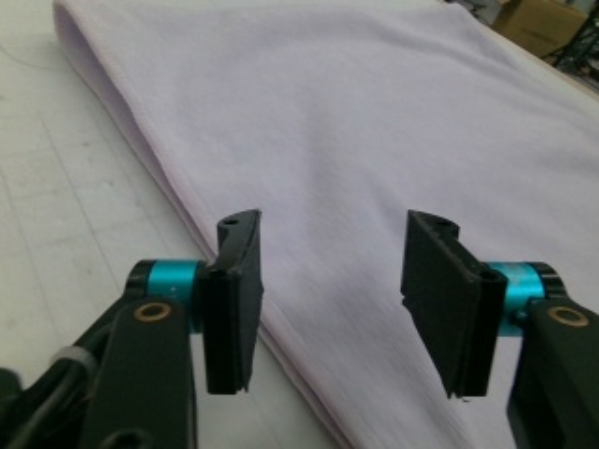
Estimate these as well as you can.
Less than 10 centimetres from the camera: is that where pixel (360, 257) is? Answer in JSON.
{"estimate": false}

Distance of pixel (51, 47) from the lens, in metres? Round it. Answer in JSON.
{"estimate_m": 0.21}

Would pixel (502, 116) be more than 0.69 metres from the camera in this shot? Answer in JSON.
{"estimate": false}

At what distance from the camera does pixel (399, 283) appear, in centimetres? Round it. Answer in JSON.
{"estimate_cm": 16}

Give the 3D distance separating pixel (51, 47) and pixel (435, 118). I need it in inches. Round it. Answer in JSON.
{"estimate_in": 9}

